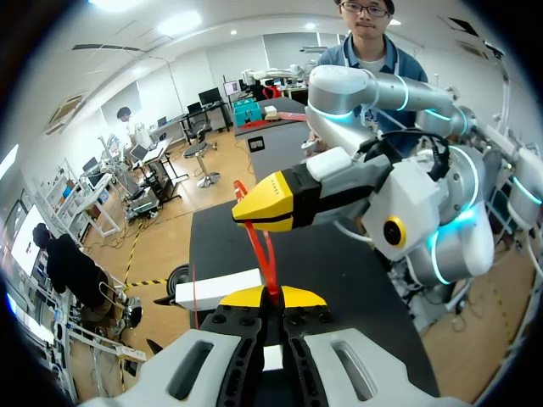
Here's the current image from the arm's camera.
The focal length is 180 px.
> How far do you reckon the point at (175,251) is from the point at (159,330)? I need it in centimetres. Return JSON.
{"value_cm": 89.9}
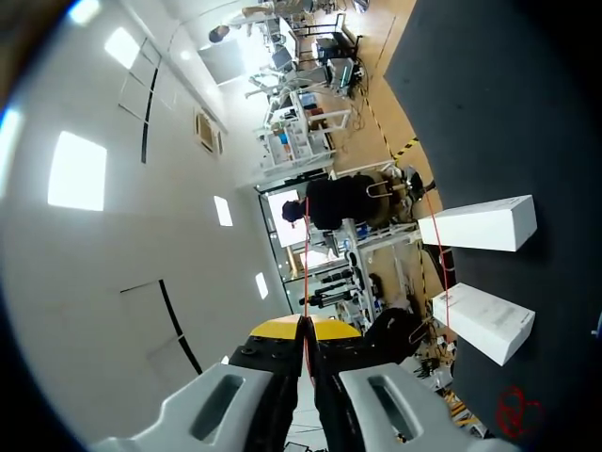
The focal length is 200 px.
> How far do you reckon the point at (278,99) is from the point at (261,181)? I need it in centimetres. Return JSON.
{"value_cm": 279.1}
